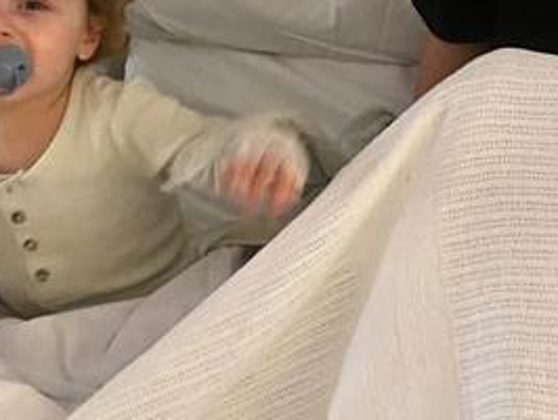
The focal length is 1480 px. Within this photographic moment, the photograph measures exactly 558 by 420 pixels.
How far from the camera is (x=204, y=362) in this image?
113cm

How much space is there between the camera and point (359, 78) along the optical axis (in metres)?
1.74

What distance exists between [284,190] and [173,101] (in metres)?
0.26

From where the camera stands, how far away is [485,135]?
1.09 metres

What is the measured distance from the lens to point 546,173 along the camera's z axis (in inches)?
41.7

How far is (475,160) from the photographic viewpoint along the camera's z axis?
1.08 meters

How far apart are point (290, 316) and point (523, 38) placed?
0.51 metres

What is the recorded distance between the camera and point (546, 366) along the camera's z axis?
1012 mm

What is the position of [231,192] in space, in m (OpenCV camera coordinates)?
(-0.04, -0.02, 1.30)

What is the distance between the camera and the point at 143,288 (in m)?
1.54

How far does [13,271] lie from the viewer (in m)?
1.51

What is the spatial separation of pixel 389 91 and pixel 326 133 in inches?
3.6

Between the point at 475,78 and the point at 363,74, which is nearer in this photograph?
the point at 475,78

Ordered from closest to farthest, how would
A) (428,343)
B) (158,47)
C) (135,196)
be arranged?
(428,343)
(135,196)
(158,47)

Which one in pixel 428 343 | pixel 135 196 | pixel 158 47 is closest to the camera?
pixel 428 343

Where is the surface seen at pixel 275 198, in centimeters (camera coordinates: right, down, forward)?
(0, -1, 128)

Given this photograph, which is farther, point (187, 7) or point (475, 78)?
point (187, 7)

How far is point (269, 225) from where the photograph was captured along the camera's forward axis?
1.45 metres

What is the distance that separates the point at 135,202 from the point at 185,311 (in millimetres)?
175

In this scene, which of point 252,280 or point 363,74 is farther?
point 363,74

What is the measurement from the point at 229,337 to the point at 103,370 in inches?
9.5

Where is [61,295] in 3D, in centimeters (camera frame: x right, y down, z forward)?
(-21, 8, 151)

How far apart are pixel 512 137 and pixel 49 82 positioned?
535 mm
